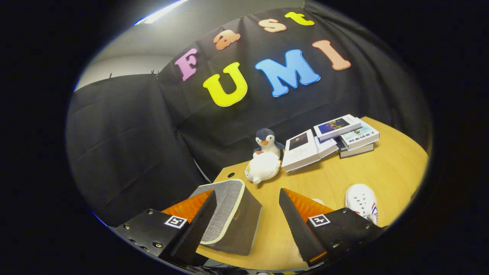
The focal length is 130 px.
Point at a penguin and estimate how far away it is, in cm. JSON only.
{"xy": [270, 145], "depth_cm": 65.6}
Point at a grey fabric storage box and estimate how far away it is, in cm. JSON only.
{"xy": [230, 234], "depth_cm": 21.2}
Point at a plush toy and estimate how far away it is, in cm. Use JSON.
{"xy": [262, 169], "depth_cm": 54.9}
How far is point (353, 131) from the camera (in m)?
0.43
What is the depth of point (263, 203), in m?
0.44
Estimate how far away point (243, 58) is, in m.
0.70
